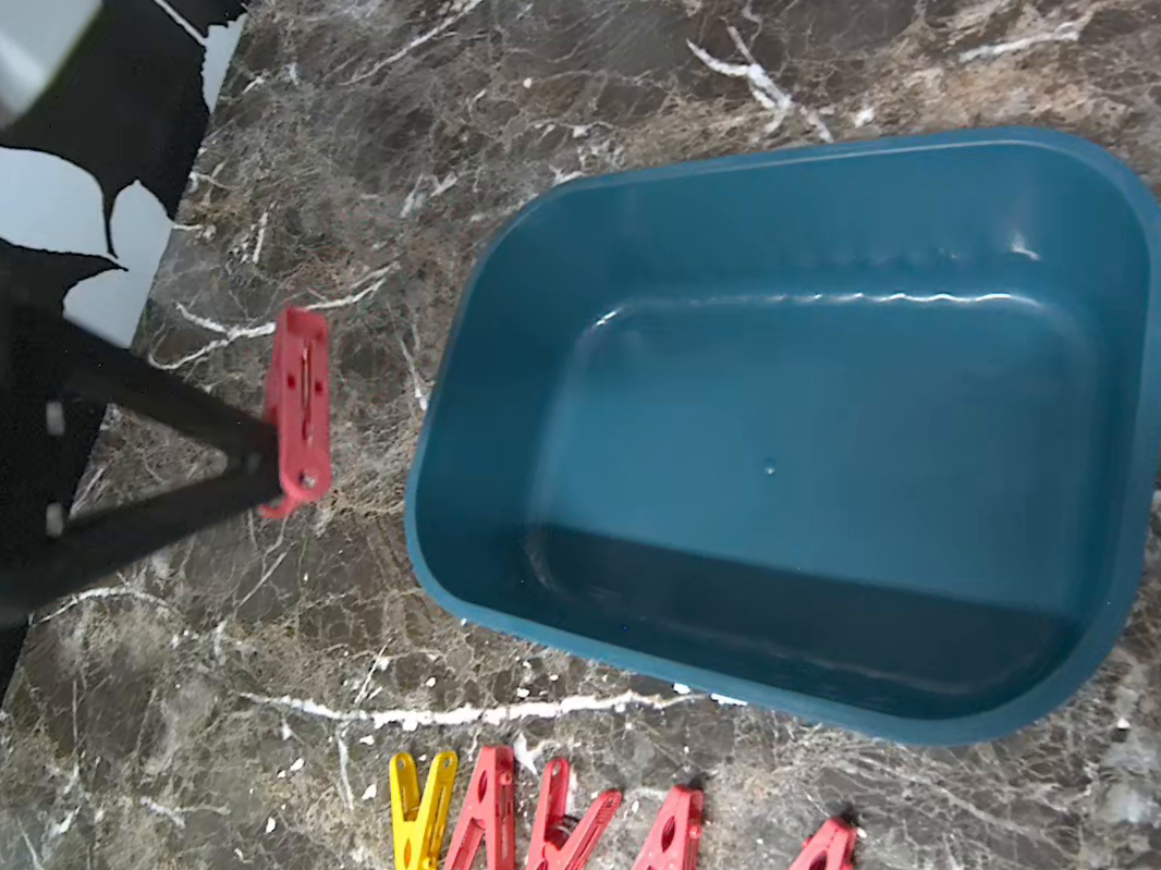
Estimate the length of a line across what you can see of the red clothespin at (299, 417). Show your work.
Physical span ≈ 5.6 cm
Edge pixels: (294, 511), (305, 309)
Span in the image = sqrt((305 - 294)^2 + (511 - 309)^2) = 202 px
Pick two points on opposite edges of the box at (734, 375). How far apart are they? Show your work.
Physical span ≈ 24.5 cm
Edge pixels: (460, 307), (1154, 481)
Span in the image = sqrt((1154 - 460)^2 + (481 - 307)^2) = 715 px
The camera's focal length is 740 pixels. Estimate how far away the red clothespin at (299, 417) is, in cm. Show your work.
Depth = focal length * physical span / span in the image = 740 * 5.6 / 202 = 20.5 cm
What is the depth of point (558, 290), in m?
0.32
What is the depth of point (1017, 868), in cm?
22.1
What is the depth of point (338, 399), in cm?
43.3
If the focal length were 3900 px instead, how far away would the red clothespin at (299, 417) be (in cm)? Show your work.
Depth = focal length * physical span / span in the image = 3900 * 5.6 / 202 = 108.1 cm
